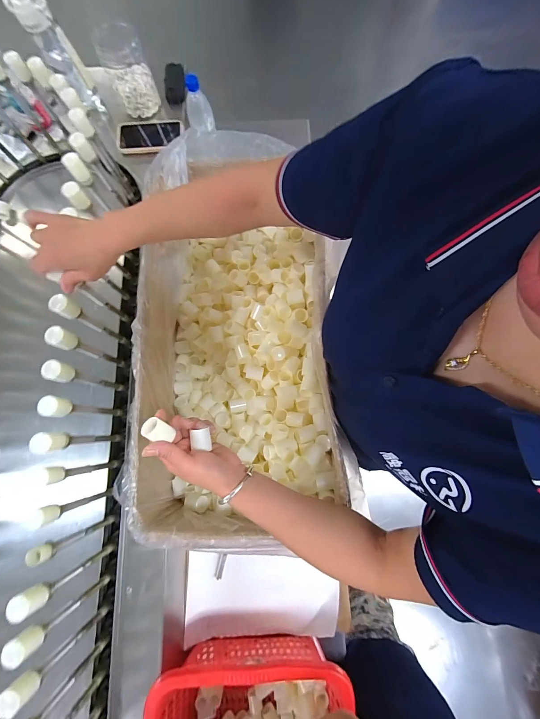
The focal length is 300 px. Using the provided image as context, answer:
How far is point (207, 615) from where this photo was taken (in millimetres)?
663

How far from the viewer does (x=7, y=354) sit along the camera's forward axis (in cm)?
76.4

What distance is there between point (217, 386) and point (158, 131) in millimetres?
707

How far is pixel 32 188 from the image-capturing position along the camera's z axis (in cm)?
77.6

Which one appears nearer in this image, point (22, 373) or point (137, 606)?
point (137, 606)

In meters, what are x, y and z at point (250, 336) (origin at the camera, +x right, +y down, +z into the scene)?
(-0.038, -0.044, 0.587)

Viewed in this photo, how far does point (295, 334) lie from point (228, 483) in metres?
0.290

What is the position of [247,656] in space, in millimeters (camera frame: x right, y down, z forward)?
(-45, 602, 572)

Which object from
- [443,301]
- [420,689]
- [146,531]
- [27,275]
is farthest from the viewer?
[27,275]

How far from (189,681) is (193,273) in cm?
78.7

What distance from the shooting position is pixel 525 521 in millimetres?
185

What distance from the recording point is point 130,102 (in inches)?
30.36

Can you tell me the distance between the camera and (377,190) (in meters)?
0.223

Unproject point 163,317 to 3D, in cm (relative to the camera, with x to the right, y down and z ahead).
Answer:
(-19.9, -7.5, 56.3)

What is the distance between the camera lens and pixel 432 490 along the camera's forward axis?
0.813 feet

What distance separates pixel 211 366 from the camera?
64.2 cm

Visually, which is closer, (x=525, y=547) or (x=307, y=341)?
(x=525, y=547)

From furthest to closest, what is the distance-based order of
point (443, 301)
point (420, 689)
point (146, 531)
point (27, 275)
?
point (27, 275) > point (420, 689) > point (146, 531) > point (443, 301)

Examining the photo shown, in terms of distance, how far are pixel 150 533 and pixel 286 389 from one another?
1.012ft

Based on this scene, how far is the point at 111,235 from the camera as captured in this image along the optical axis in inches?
16.31

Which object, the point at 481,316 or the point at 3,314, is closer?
the point at 481,316

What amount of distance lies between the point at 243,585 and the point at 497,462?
0.711 meters

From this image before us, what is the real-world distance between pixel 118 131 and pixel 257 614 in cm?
124.7
